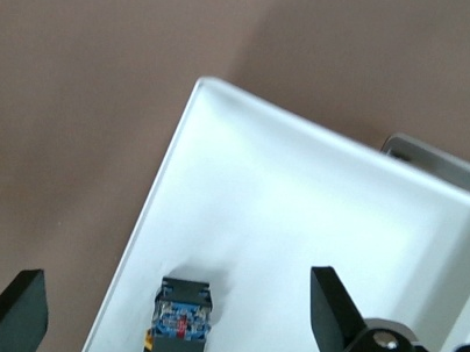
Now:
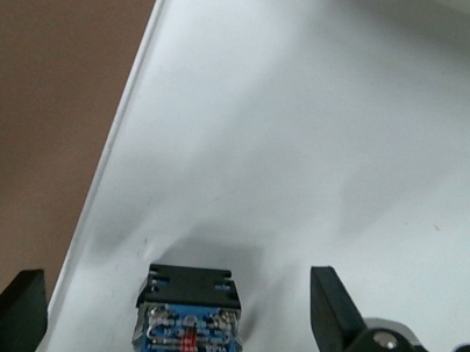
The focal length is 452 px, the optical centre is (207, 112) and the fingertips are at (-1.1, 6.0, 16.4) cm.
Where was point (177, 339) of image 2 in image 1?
[176, 321]
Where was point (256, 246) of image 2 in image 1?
[224, 270]
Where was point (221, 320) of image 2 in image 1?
[200, 312]
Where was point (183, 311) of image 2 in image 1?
[180, 306]
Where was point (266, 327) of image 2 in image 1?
[228, 316]
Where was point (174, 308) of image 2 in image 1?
[175, 304]
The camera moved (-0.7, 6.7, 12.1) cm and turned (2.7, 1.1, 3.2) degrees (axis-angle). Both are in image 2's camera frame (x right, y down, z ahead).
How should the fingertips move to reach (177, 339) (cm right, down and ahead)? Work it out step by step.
In image 1: (176, 321)
Lens distortion: small, but the parallax is too slight for a reliable depth
Depth by eye ≈ 14.7 cm
Right of the camera = (x - centre x) · depth / focal length = (177 - 207) · 14.7 / 452 = -1.0 cm
Down from the camera = (y - centre y) · depth / focal length = (339 - 112) · 14.7 / 452 = 7.4 cm
Offset = (right, down, depth) - fingertips = (-1.0, 7.4, 14.7) - (-1.1, 6.0, 16.4) = (0.1, 1.4, -1.7) cm
Would closing now pinch that exact spot? maybe
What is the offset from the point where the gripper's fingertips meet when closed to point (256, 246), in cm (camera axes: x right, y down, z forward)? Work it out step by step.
In image 1: (224, 270)
Lens distortion: small
Corrected for the turn = (224, 270) rotated by (-2.7, -1.1, -3.2) degrees = (225, 293)
Parallax in y = 293 - 246 = 47 px
Pixels from centre = 293 - 112 = 181 px
Depth = (focal length · move down - pixels from centre · move ahead) / parallax = (452 · 6.7 - 181 · 12.1) / 47 = (3028.4 - 2190.1) / 47 = 838.3 / 47 = 17.8 cm
Right of the camera = (x - centre x) · depth / focal length = (256 - 207) · 17.8 / 452 = 1.9 cm
Down from the camera = (y - centre y) · depth / focal length = (246 - 112) · 17.8 / 452 = 5.3 cm
Offset = (right, down, depth) - fingertips = (1.9, 5.3, 17.8) - (-1.1, 6.0, 16.4) = (3.0, -0.7, 1.4) cm
Would closing now pinch that exact spot? no
